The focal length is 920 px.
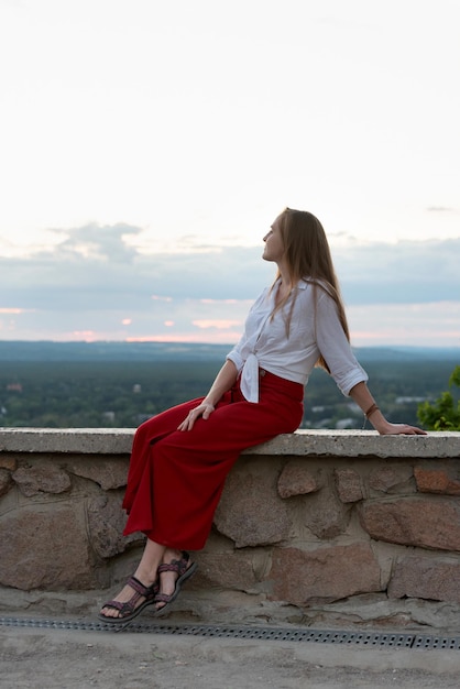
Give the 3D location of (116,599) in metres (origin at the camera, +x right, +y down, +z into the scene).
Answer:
(-0.42, 0.95, 3.44)

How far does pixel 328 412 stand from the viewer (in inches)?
602

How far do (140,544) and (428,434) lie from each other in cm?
122

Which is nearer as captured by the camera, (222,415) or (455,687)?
(455,687)

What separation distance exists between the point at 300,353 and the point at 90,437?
89 centimetres

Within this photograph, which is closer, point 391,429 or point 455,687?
point 455,687

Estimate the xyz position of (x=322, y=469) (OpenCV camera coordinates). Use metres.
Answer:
(0.36, 0.48, 3.57)

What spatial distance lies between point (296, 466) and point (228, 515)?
0.33 metres

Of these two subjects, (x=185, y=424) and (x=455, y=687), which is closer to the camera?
(x=455, y=687)

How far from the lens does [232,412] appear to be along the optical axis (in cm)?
355

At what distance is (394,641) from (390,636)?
0.04m

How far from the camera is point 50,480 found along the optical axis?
12.2 ft

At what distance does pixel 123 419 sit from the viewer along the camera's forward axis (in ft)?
61.1

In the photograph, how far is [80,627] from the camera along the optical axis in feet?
11.7

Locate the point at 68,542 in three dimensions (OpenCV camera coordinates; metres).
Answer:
(-0.65, 0.80, 3.73)

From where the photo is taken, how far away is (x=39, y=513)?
3742 millimetres

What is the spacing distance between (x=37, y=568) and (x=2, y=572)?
5.9 inches

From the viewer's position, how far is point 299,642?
340 cm

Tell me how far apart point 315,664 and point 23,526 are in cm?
132

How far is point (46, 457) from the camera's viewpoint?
3.73 meters

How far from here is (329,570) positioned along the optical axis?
3.56 metres
